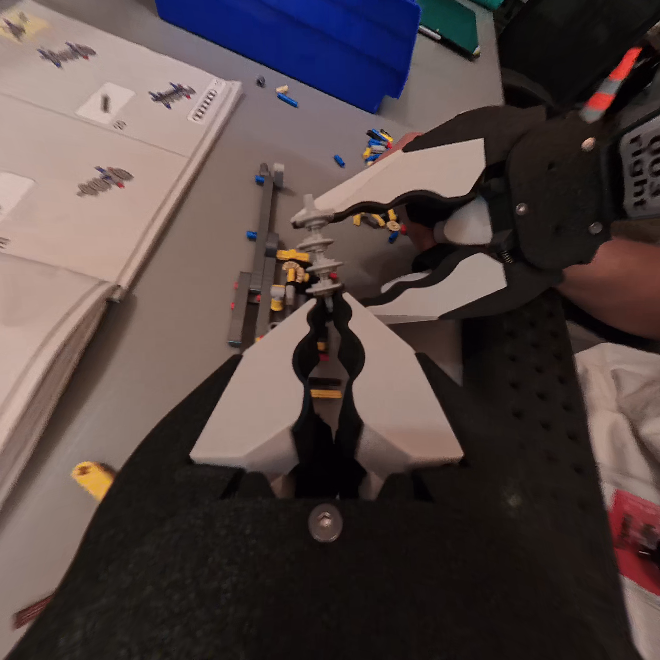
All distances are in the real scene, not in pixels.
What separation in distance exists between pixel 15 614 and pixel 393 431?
16.2 centimetres

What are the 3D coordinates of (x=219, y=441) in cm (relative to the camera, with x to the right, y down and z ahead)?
(-2.7, 2.7, 6.8)

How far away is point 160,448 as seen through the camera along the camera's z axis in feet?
0.217

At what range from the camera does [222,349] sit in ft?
0.571

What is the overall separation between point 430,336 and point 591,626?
192mm

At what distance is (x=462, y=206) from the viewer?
0.156m

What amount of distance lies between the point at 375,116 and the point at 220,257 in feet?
1.003

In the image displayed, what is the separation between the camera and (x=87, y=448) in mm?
135

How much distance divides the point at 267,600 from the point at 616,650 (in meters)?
0.051

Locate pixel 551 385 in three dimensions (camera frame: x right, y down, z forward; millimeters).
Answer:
(167, 42, 208)

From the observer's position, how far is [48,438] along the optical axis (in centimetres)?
13.3

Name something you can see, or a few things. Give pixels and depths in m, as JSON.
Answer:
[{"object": "grey table", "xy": [178, 357], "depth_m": 0.165}]

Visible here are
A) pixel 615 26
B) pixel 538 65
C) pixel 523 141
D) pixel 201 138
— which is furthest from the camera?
pixel 538 65

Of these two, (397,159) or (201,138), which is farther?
(201,138)

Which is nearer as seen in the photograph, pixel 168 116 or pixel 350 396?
pixel 350 396

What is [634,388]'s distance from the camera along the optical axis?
254 millimetres

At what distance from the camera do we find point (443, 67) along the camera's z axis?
51.2cm

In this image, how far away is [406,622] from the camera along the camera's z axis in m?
0.039
